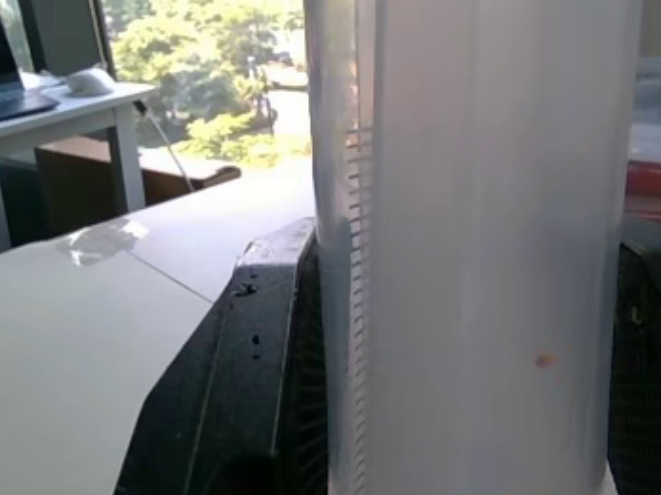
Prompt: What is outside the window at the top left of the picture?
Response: There are sunlit green trees outside the window.

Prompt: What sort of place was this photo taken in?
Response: An indoor room, possibly an office

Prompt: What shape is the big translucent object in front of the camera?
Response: It is a long, straight cylinder, like a tube.

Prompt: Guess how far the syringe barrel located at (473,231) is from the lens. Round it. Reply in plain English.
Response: Looks like 7 cm.

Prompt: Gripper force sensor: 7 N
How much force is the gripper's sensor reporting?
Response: The gripper's force sensor is reporting 7 N.

